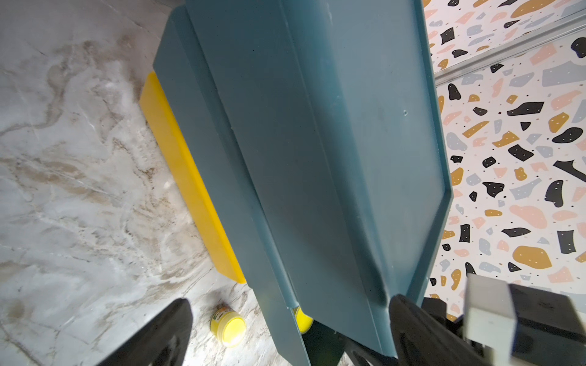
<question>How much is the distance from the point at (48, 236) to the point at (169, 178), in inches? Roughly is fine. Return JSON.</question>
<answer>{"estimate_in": 4}</answer>
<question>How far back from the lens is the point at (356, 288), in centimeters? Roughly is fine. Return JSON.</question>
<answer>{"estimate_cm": 10}</answer>
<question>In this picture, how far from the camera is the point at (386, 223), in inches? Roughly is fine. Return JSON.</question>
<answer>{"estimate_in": 4}</answer>
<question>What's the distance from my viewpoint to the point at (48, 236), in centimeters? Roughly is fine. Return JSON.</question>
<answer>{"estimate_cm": 17}</answer>
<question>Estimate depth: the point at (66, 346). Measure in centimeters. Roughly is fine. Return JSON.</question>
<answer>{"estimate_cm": 18}</answer>
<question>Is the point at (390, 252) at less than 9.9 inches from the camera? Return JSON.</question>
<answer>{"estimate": true}</answer>
